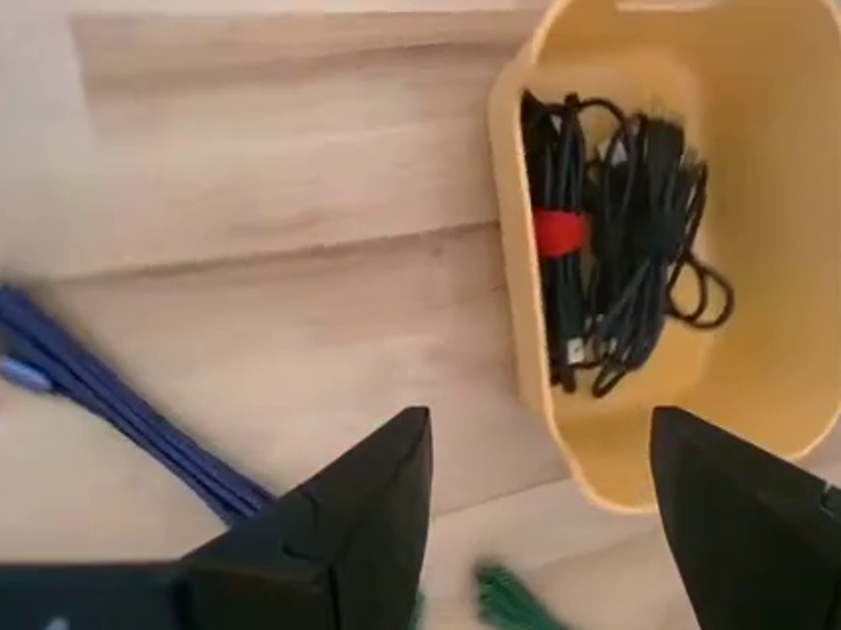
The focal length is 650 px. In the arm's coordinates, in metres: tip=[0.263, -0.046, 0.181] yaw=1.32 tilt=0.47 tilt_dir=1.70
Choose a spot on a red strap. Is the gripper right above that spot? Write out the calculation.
Red strap: at (559, 225)
Spot straight below the gripper: (323, 303)
Offset right in the picture ~ 0.097 m
Offset up in the picture ~ 0.033 m
Picture right, in the arm's axes = (cos(yaw), sin(yaw)) = (cos(1.32), sin(1.32)) = (0.248, 0.969)
Picture up, in the arm's axes = (-sin(yaw), cos(yaw)) = (-0.969, 0.248)
Move = offset right * picture right + offset up * picture up = 0.097 * (0.248, 0.969) + 0.033 * (-0.969, 0.248) = (-0.008, 0.102) m
Target = tip + move = (0.263, -0.046) + (-0.008, 0.102) = (0.255, 0.056) m
Distance to move = sqrt((-0.008)**2 + 0.102**2) = 0.102 m
Lined up (within 0.02 m)? 0.102 >= 0.02, so no
